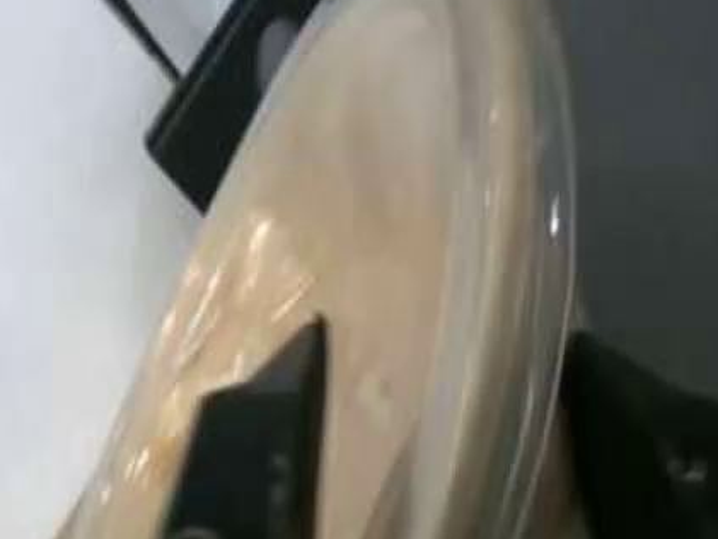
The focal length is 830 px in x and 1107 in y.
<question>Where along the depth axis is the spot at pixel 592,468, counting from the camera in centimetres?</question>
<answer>11.5</answer>
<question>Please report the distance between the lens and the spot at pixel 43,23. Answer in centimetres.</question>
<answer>60.6</answer>
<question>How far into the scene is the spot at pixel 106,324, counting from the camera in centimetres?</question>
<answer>62.8</answer>
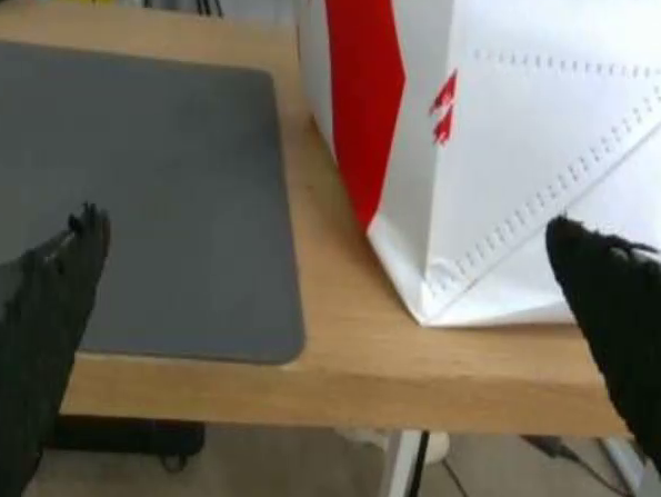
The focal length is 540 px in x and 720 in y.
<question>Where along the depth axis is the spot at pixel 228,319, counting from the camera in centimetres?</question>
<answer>23.5</answer>
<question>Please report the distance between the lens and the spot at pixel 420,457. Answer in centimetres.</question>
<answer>132.3</answer>
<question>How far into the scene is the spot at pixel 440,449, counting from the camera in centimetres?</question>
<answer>141.0</answer>
